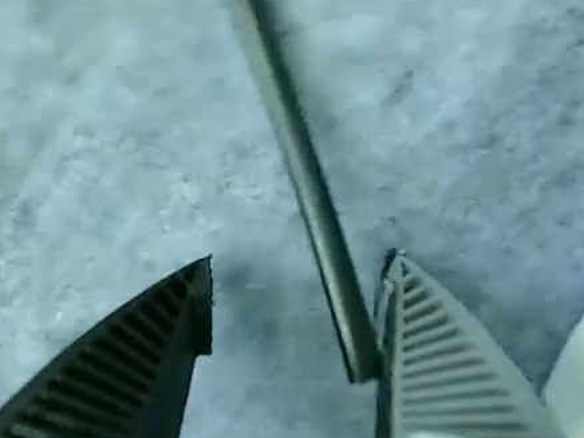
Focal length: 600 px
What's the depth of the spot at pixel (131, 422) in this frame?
Approx. 8.9 centimeters
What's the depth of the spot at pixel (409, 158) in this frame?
Approx. 13.3 centimeters
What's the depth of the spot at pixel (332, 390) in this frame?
Approx. 15.9 centimeters
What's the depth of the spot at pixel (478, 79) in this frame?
Approx. 12.5 centimeters
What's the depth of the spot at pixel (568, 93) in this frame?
Approx. 12.6 centimeters
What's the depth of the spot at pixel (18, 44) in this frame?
Approx. 12.7 centimeters
